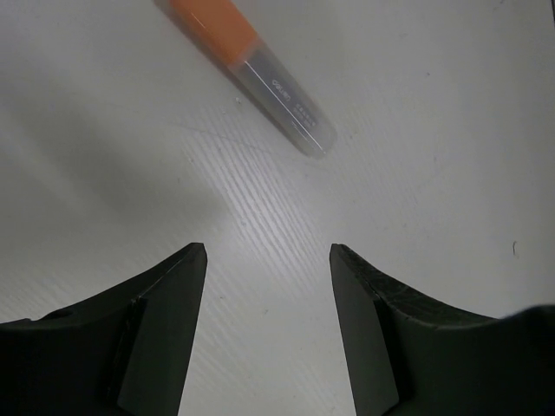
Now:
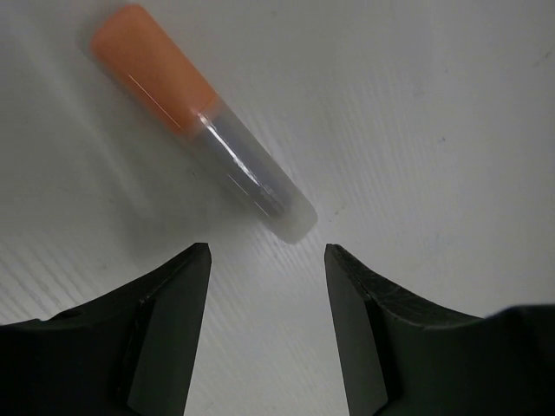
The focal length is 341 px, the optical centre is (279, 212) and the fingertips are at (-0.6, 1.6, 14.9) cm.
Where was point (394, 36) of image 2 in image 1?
out of view
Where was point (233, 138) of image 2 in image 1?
[268, 67]
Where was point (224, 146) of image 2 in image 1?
[262, 75]
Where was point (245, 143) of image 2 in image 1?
[277, 71]
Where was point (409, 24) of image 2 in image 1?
out of view
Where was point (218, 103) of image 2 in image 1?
[257, 40]
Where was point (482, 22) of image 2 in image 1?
out of view
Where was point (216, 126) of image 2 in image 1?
[255, 58]
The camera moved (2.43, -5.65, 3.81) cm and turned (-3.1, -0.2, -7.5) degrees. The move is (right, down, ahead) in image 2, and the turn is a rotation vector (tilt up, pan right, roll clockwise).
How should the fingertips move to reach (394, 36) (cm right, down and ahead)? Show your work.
In image 1: out of view, so can't triangulate
Depth: about 16.7 cm
Right of the camera = (x - centre x) * depth / focal length = (394 - 279) * 16.7 / 341 = 5.6 cm
Down from the camera = (y - centre y) * depth / focal length = (36 - 212) * 16.7 / 341 = -8.6 cm
Offset = (right, down, depth) - fingertips = (5.6, -8.6, 16.7) - (-0.6, 1.6, 14.9) = (6.2, -10.2, 1.8) cm
Would closing now pinch that exact spot? no
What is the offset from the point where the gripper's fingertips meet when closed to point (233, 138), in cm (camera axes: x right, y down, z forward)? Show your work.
In image 1: (268, 67)
Lens distortion: small
Without the rotation = (268, 67) rotated by (3.1, 0.2, 7.5) degrees = (290, 45)
Parallax in y = 45 - 138 = -93 px
Pixels from centre = 45 - 212 = -167 px
Depth = (focal length * move down - pixels from centre * move ahead) / parallax = (341 * (-5.65) - (-167) * 3.81) / (-93) = (-1926.65 - (-636.27)) / (-93) = -1290.38 / (-93) = 13.9 cm
Right of the camera = (x - centre x) * depth / focal length = (233 - 279) * 13.9 / 341 = -1.9 cm
Down from the camera = (y - centre y) * depth / focal length = (138 - 212) * 13.9 / 341 = -3.0 cm
Offset = (right, down, depth) - fingertips = (-1.9, -3.0, 13.9) - (-0.6, 1.6, 14.9) = (-1.3, -4.6, -1.0) cm
Would closing now pinch that exact spot? no
